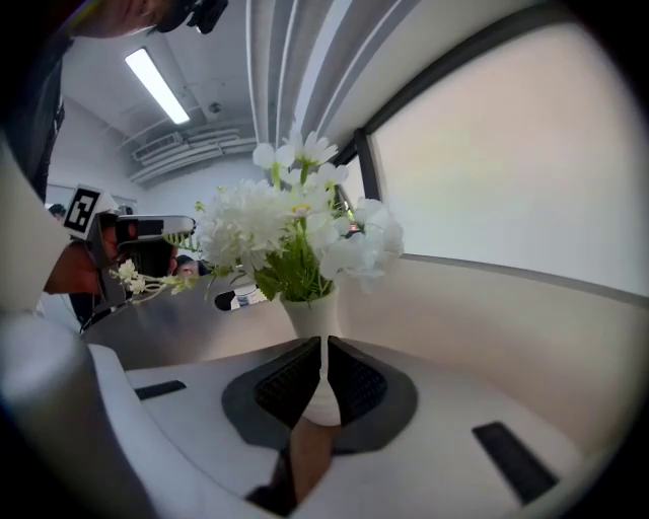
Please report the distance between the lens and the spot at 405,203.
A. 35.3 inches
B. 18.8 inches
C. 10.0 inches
A. 35.3 inches
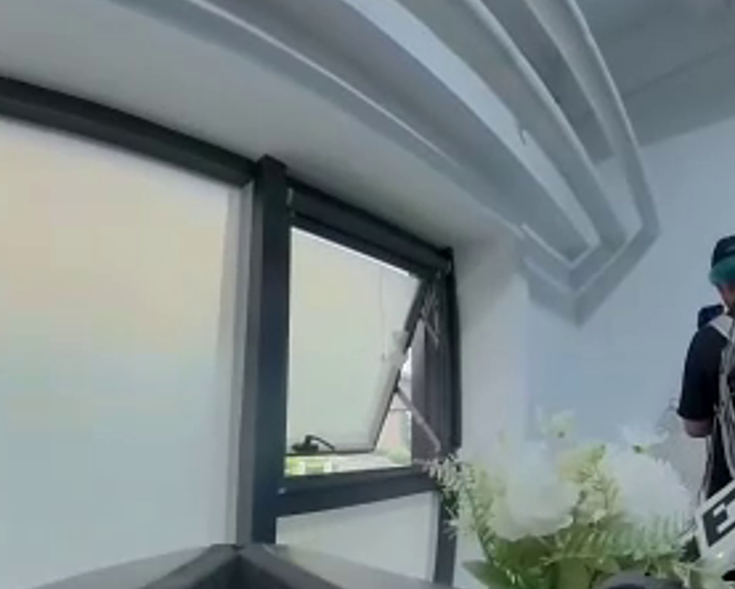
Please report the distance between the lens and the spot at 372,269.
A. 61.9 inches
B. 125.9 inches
A. 61.9 inches
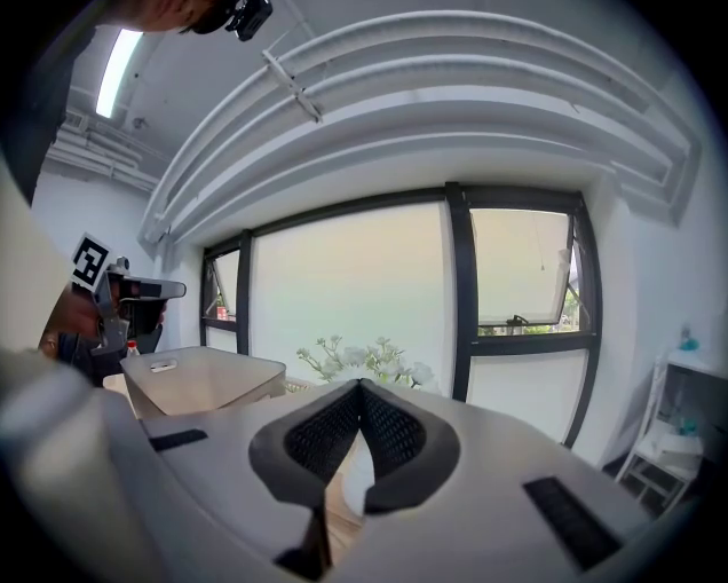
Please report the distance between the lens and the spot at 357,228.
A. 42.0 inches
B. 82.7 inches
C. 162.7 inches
A. 42.0 inches
